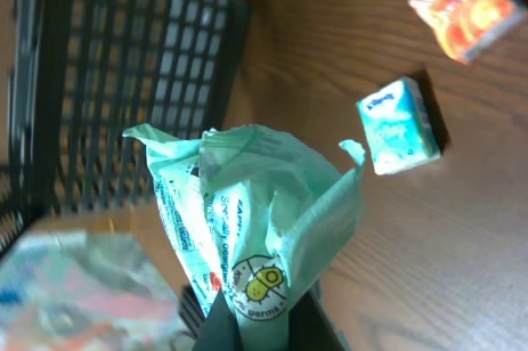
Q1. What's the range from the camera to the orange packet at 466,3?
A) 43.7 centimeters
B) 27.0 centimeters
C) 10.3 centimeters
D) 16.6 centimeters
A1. B

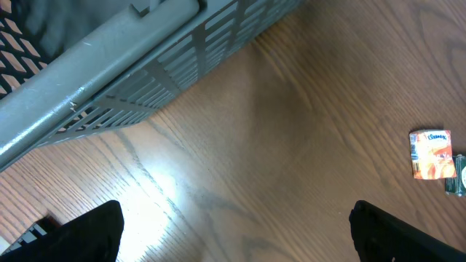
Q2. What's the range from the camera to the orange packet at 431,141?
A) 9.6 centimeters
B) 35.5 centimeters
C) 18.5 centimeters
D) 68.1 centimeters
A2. B

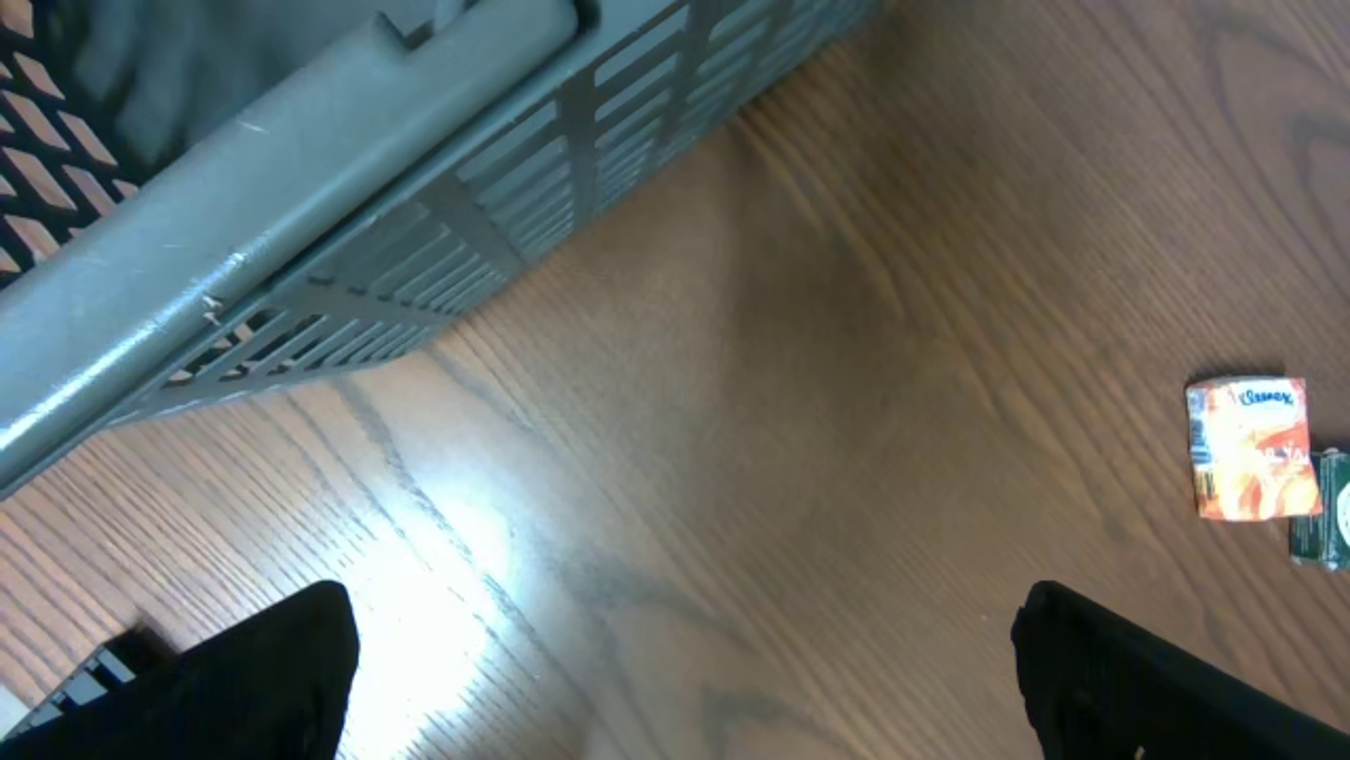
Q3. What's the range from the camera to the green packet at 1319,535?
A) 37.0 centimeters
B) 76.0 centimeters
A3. A

